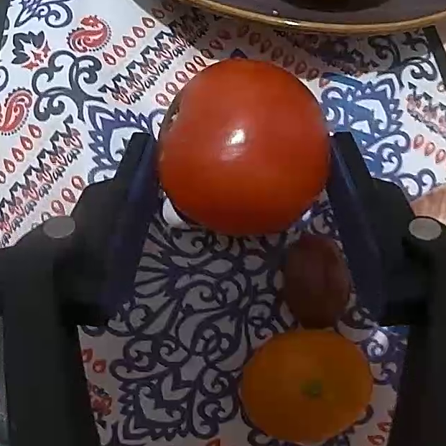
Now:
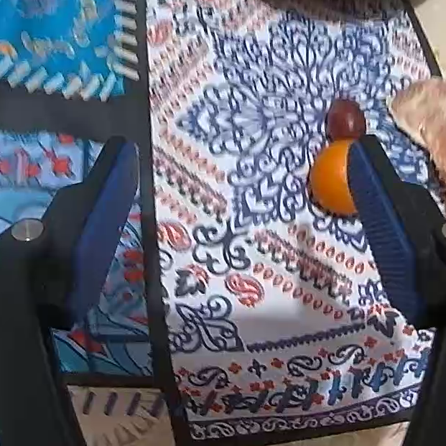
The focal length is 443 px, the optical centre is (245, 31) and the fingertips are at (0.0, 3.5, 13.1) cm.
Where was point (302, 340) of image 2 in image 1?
out of view
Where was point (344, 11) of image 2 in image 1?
[328, 55]
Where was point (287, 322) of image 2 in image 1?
out of view
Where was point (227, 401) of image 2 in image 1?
out of view
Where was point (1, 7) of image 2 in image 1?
out of view
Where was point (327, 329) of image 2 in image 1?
out of view
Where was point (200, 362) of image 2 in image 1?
out of view
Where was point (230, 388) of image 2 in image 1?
out of view
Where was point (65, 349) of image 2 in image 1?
out of view
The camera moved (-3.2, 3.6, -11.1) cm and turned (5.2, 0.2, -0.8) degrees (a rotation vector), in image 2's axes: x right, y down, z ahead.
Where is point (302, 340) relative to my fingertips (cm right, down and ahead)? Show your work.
In image 1: out of view, so can't triangulate
Depth by eye ≈ 14.7 cm
Right of the camera ≈ 2.3 cm
Down from the camera ≈ 12.6 cm
Offset = (right, down, depth) − fingertips = (2.3, 12.6, 14.7) − (0.0, 3.5, 13.1) = (2.3, 9.1, 1.6) cm
Between the fingers? no
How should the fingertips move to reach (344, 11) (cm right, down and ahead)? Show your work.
In image 1: (328, 55)
Lens distortion: small
Corrected for the turn = (328, 55) rotated by (-5.2, -0.2, 0.8) degrees = (327, 97)
Disparity in y = 97 − 11 = 86 px
Pixels from centre = 97 − 31 = 66 px
Depth = (focal length × move down − pixels from centre × move ahead) ÷ disparity = (443 × 3.6 − 66 × (-11.1)) ÷ 86 = (1594.8 − (-732.6)) ÷ 86 = 2327.4 ÷ 86 = 27.1 cm
Right of the camera ≈ 6.2 cm
Down from the camera ≈ -1.2 cm
Offset = (right, down, depth) − fingertips = (6.2, -1.2, 27.1) − (0.0, 3.5, 13.1) = (6.2, -4.7, 14.0) cm
Between the fingers? no
